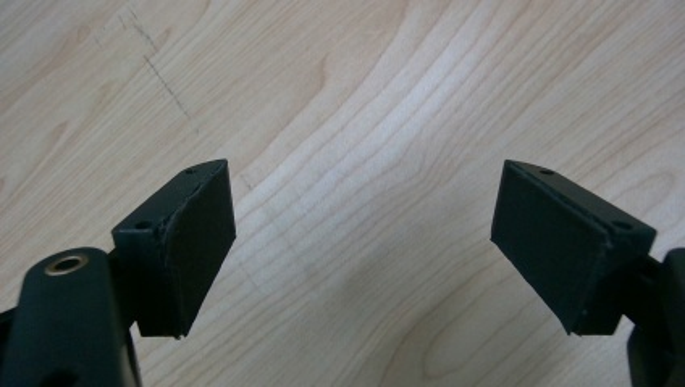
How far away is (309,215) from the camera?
0.147 m

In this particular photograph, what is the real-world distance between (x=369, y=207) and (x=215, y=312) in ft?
0.256

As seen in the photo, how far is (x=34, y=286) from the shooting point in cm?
6.1

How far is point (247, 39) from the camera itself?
7.34 inches

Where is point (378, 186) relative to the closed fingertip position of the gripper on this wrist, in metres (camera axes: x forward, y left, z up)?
(0.035, -0.010, -0.002)

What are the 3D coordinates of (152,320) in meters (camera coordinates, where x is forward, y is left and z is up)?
(0.072, 0.039, -0.026)

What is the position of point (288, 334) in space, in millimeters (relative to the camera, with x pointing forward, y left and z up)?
(136, 21, -55)

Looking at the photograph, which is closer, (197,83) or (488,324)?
(488,324)

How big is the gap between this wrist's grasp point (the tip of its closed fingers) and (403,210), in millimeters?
36

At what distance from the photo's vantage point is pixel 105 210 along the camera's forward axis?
0.180 m

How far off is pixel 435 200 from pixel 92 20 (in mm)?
254

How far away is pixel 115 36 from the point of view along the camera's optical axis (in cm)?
21.9

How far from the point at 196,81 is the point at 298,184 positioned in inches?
3.51

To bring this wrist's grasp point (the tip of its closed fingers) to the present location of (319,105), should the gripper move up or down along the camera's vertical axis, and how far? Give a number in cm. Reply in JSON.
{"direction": "up", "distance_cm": 3.6}

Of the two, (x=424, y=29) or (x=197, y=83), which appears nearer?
(x=424, y=29)

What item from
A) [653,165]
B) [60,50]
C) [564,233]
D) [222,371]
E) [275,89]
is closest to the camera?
[564,233]

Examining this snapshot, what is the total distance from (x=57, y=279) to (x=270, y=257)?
8.7cm

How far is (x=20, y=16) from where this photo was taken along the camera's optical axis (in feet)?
0.848

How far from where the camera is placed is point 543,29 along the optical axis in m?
0.142

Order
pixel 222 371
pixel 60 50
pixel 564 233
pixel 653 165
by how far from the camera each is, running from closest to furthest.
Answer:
pixel 564 233 → pixel 653 165 → pixel 222 371 → pixel 60 50

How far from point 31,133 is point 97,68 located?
57 millimetres

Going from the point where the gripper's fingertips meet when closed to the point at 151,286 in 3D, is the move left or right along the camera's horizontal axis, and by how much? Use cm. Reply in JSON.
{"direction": "left", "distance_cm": 4.3}

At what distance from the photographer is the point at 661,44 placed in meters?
0.128

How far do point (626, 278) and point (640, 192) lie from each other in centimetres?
6.8

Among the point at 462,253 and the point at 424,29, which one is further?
the point at 424,29

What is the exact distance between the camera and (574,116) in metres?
0.129

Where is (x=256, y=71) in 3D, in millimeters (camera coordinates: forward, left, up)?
(178, 44, 62)
